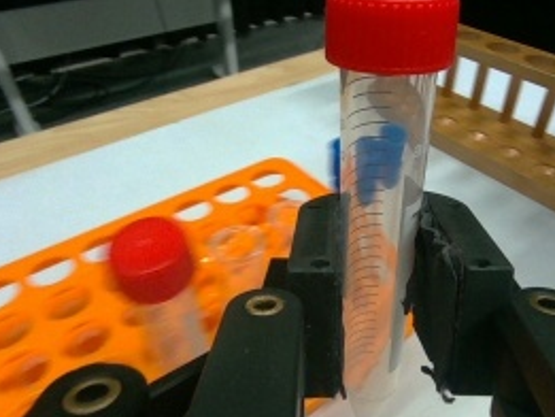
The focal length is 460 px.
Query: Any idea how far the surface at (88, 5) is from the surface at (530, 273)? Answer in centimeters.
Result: 164.1
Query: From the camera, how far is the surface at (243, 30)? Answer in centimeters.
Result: 236.6
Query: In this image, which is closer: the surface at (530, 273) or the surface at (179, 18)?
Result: surface at (530, 273)
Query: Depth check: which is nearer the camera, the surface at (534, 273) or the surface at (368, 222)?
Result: surface at (368, 222)
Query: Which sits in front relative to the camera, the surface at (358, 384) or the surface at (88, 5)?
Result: surface at (358, 384)
